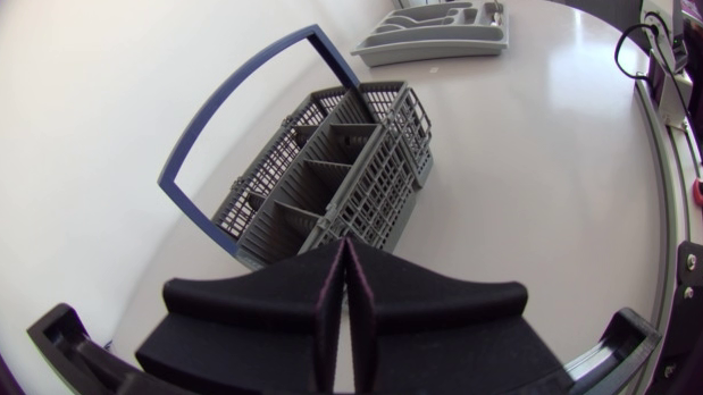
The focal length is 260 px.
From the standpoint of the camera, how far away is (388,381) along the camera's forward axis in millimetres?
31

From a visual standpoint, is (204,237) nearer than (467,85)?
No

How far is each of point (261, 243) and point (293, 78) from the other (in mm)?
707

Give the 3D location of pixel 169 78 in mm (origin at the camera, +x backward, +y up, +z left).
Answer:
(-492, 297, 472)

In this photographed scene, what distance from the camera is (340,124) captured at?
254 mm

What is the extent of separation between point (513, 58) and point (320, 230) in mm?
455

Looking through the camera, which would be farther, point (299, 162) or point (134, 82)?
point (134, 82)

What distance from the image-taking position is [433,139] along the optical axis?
338 mm

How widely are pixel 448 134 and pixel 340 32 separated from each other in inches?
30.96

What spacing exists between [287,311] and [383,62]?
599mm

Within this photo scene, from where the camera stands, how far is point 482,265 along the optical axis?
0.216 metres

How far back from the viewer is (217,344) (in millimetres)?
35

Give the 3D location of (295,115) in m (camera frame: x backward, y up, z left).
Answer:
(-0.301, 0.101, 0.069)

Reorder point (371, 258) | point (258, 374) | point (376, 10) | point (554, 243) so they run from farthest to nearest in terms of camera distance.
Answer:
point (376, 10)
point (554, 243)
point (371, 258)
point (258, 374)

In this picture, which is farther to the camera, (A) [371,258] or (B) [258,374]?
(A) [371,258]

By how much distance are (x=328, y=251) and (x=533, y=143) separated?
0.972ft

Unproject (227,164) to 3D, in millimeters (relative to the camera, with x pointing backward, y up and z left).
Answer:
(-624, 85, 329)

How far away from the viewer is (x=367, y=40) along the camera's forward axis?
21.82 inches

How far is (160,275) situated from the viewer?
0.478 m

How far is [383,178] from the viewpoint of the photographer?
231 millimetres

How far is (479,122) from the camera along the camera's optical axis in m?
0.314

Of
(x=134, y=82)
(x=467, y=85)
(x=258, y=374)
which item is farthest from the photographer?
(x=134, y=82)

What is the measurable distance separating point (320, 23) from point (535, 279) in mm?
971
